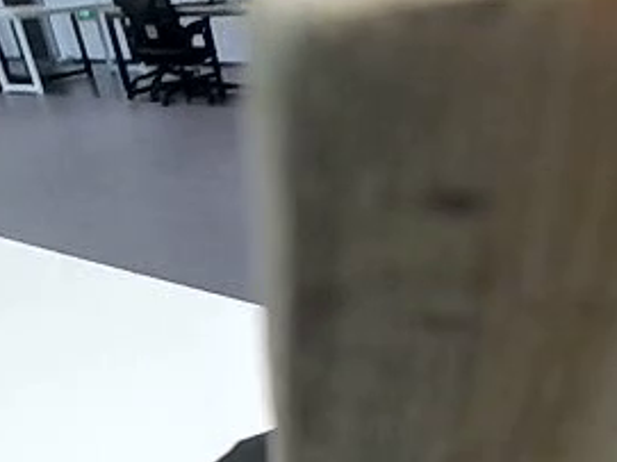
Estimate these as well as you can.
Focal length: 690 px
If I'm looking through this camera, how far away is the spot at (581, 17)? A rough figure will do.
roughly 4 centimeters
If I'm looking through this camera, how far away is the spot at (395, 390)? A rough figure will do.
roughly 5 centimeters
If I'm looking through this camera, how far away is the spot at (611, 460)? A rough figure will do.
roughly 5 centimeters
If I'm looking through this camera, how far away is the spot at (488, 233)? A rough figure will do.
roughly 4 centimeters
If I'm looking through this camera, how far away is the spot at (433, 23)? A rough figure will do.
roughly 4 centimeters
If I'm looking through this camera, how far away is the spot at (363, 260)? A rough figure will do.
roughly 5 centimeters
